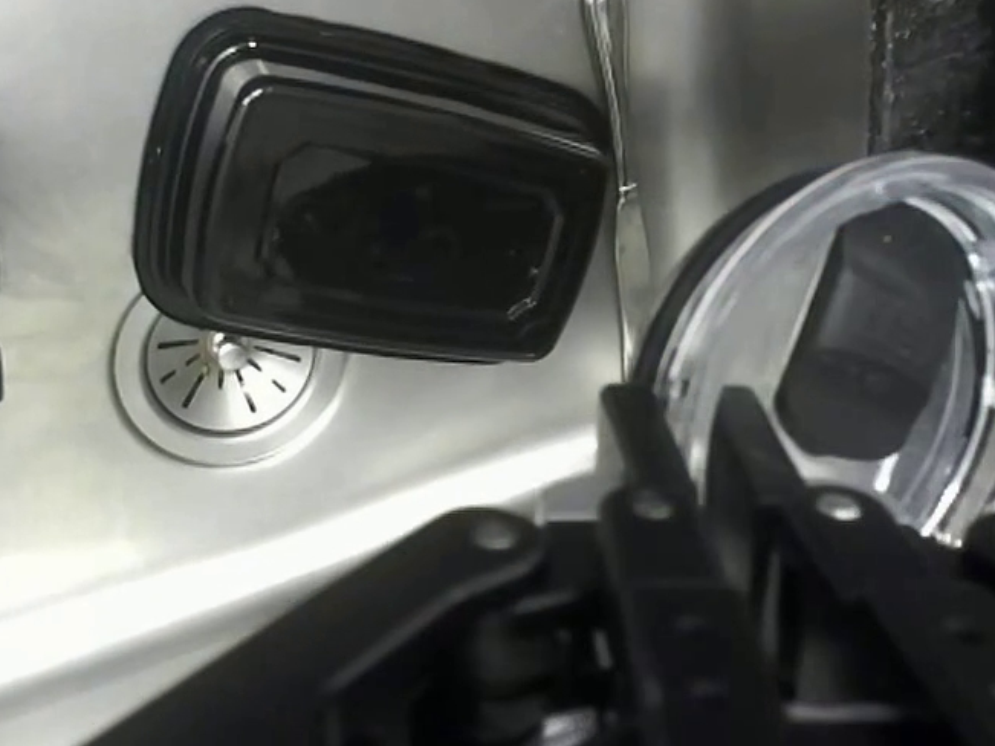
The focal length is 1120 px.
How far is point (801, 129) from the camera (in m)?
0.512
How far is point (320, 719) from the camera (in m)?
0.092
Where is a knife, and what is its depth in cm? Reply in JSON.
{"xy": [604, 2], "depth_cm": 54.8}
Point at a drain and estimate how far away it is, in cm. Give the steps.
Location: (223, 395)
Endpoints: (114, 365), (320, 422)
Apparent size = √((320 − 114)² + (422 − 365)²) = 214 px
Physical size ≈ 10.9 cm
Depth = focal length × physical size ÷ apparent size = 1120 × 10.9 ÷ 214 = 57.0 cm
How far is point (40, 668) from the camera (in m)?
0.585
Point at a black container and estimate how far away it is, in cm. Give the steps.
Location: (373, 173)
Endpoints: (145, 152), (597, 238)
Apparent size = √((597 − 145)² + (238 − 152)²) = 460 px
Physical size ≈ 21.4 cm
Depth = focal length × physical size ÷ apparent size = 1120 × 21.4 ÷ 460 = 52.1 cm
